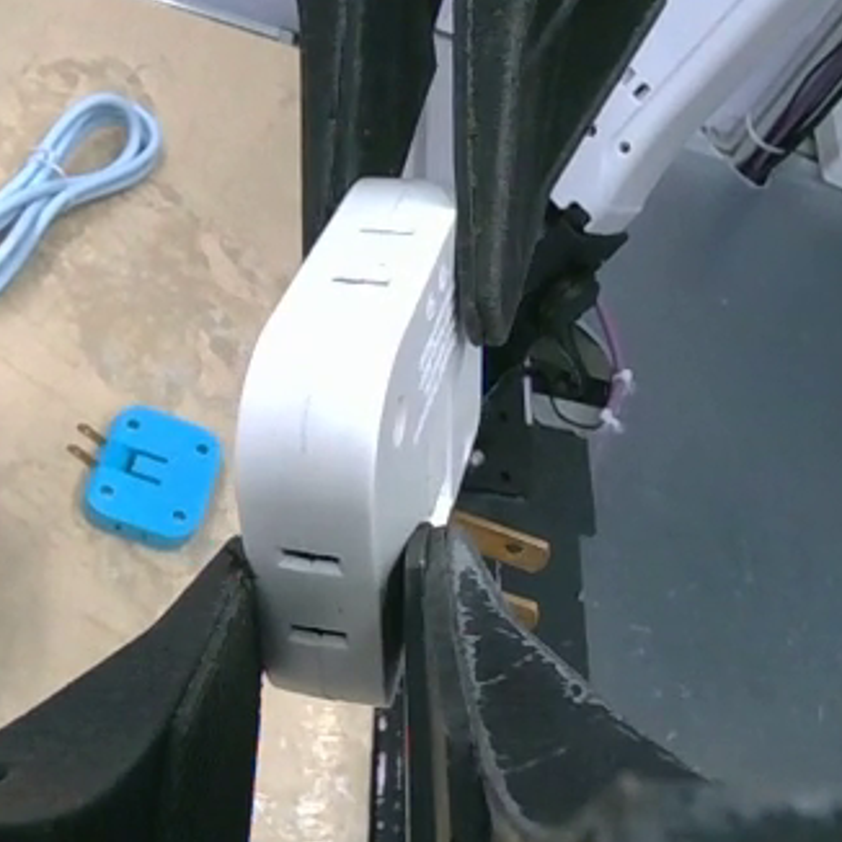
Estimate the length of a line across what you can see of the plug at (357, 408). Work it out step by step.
True span ≈ 6.4 cm
Edge pixels: (288, 689), (415, 180)
Span in pixels = √((415 - 288)² + (689 - 180)²) = 525 px
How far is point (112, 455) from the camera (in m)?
0.53
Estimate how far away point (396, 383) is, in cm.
12.2
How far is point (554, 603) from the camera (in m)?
0.59
